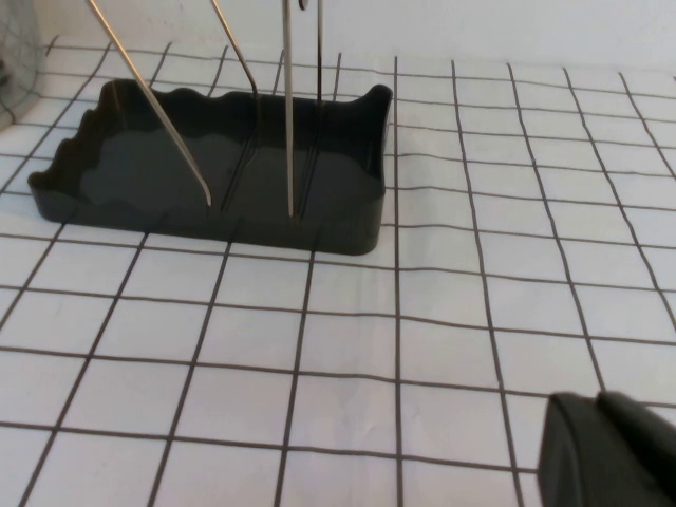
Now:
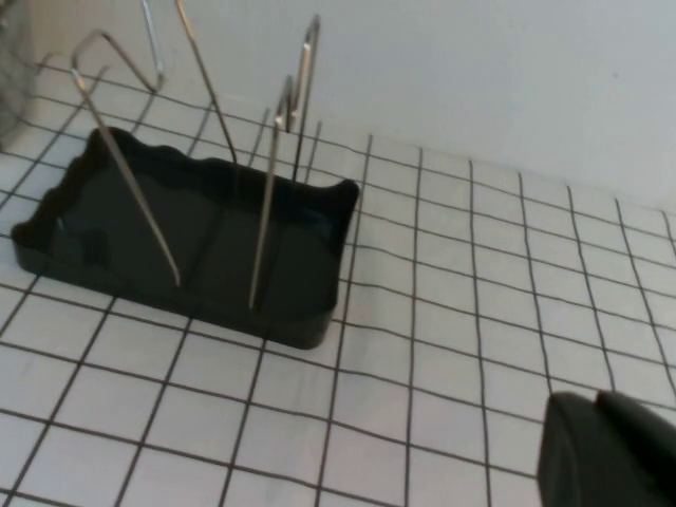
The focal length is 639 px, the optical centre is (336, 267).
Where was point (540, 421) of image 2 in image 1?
[641, 290]
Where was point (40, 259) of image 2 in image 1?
[68, 206]
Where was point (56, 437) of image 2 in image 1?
[98, 369]
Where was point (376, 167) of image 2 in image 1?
[406, 84]
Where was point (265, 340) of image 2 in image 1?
[313, 252]
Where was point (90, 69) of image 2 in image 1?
[99, 42]
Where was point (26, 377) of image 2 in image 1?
[63, 315]
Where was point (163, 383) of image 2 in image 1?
[209, 305]
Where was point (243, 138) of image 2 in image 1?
[262, 79]
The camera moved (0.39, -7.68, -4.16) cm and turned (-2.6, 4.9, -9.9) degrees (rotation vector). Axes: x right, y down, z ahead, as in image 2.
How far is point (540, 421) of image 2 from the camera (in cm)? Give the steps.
In image 1: (641, 290)
Lens distortion: small
Without the rotation = (641, 290) rotated by (2.6, -4.9, 9.9) degrees = (570, 306)
Parallax in y = 306 − 421 = -115 px
Pixels from centre = 306 − 267 = 39 px
Depth = (focal length × move down − pixels from centre × move ahead) / parallax = (639 × (-7.68) − 39 × (-4.16)) / (-115) = (-4907.52 − (-162.24)) / (-115) = -4745.28 / (-115) = 41.3 cm
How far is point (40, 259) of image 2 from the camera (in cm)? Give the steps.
In image 1: (68, 206)
Lens distortion: small
Without the rotation = (68, 206) rotated by (2.6, -4.9, 9.9) degrees = (17, 121)
Parallax in y = 121 − 259 = -138 px
Pixels from centre = 121 − 267 = -146 px
Depth = (focal length × move down − pixels from centre × move ahead) / parallax = (639 × (-7.68) − (-146) × (-4.16)) / (-138) = (-4907.52 − 607.36) / (-138) = -5514.88 / (-138) = 40.0 cm
